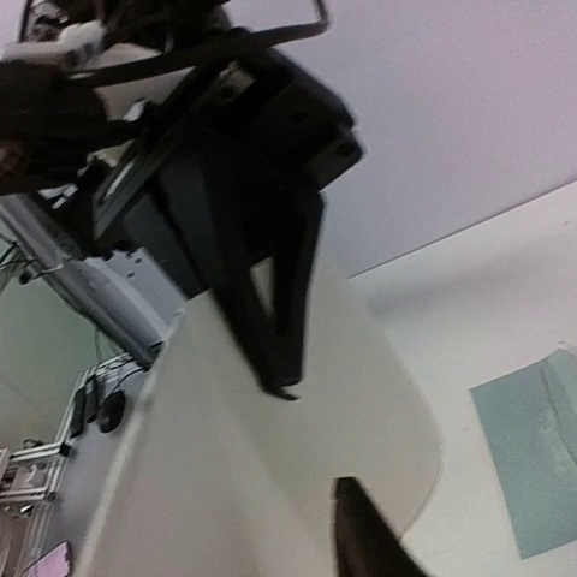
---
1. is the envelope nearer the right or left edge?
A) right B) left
A
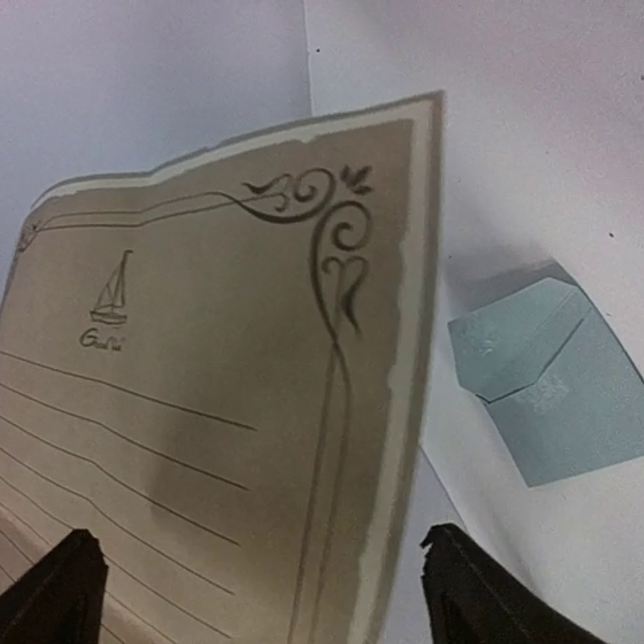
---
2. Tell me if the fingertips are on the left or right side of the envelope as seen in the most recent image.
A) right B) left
B
